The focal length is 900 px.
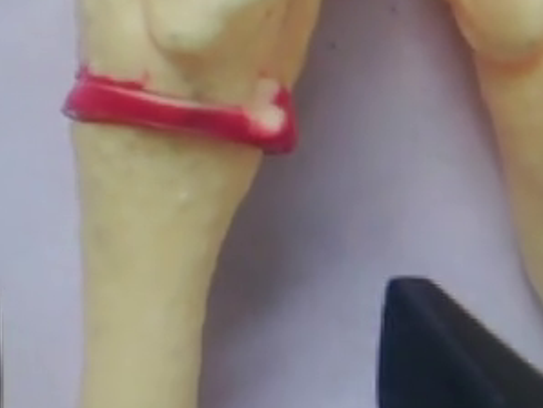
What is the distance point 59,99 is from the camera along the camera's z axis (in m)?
0.234

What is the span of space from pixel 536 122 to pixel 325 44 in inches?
2.48

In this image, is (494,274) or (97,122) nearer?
(97,122)

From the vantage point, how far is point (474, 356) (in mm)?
99

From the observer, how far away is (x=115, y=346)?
0.607 feet

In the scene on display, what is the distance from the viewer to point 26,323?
234 mm

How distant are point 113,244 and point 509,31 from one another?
9.5cm

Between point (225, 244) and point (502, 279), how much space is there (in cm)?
7.3

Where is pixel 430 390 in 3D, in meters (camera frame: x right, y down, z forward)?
(0.017, 0.020, 0.103)

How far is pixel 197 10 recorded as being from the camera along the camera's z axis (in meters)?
0.158

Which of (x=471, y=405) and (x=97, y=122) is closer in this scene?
(x=471, y=405)

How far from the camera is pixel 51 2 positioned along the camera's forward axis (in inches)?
9.16

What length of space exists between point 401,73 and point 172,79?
94mm

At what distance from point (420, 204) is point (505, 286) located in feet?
0.099

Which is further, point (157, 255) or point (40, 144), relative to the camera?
point (40, 144)

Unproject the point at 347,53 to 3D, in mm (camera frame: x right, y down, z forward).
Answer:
(20, -40, 240)

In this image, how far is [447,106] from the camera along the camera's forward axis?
24.3cm

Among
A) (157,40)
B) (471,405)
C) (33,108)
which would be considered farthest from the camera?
(33,108)

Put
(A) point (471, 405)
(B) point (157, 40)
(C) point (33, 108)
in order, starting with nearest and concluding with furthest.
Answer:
(A) point (471, 405)
(B) point (157, 40)
(C) point (33, 108)

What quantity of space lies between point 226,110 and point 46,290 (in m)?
0.090

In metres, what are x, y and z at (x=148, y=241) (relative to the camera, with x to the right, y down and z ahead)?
(-0.025, 0.008, 0.180)

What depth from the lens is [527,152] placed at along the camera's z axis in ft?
0.678

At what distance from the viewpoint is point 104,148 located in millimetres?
178
